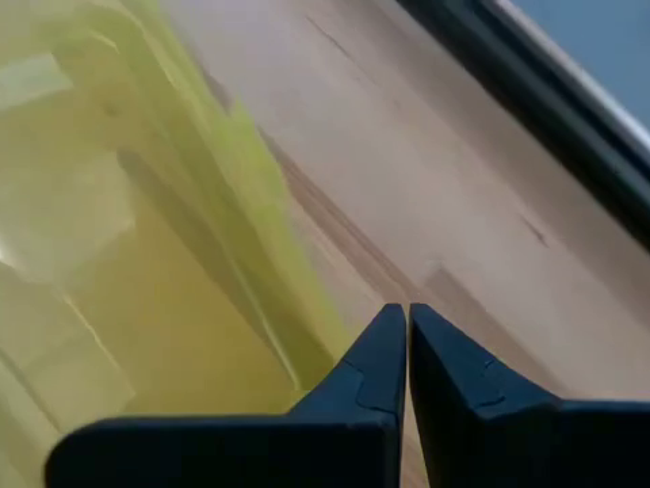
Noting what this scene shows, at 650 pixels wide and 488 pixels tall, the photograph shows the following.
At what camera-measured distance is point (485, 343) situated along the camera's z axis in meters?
0.161

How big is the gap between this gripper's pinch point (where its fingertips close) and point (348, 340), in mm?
57

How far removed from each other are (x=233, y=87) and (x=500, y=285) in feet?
0.443

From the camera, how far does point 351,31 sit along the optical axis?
193mm

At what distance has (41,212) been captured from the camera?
0.569 feet

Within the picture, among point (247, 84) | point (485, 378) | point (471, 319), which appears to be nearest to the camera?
point (485, 378)

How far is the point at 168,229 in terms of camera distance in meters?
0.172

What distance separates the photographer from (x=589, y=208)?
0.173m

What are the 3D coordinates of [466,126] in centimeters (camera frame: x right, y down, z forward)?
(6.0, -5.0, 18.2)

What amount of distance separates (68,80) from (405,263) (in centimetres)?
15.5

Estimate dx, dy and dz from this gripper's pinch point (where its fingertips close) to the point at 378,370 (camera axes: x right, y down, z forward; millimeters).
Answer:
(-12, 1, -38)

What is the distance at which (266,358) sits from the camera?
16.0 centimetres

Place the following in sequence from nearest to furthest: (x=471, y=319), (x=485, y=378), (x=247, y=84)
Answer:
(x=485, y=378), (x=471, y=319), (x=247, y=84)

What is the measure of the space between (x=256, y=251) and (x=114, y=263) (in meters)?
0.052

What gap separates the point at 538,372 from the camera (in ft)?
0.519

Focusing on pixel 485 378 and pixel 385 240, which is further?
pixel 385 240

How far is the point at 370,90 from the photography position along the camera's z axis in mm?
186

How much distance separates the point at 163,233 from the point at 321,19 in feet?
0.375

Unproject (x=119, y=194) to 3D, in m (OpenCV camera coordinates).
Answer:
(-0.078, -0.019, 0.175)

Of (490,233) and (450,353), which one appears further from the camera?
(490,233)

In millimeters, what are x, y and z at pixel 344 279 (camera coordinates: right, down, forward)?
(8, 14, 167)

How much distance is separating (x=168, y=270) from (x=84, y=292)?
0.099 feet

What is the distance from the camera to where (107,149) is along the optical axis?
0.180 m

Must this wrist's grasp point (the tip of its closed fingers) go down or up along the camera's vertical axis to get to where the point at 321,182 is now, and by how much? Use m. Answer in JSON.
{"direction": "up", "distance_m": 0.043}

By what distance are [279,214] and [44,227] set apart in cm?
8.7

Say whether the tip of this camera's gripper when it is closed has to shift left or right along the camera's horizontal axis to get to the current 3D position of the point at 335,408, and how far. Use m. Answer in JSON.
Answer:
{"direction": "left", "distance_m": 0.019}
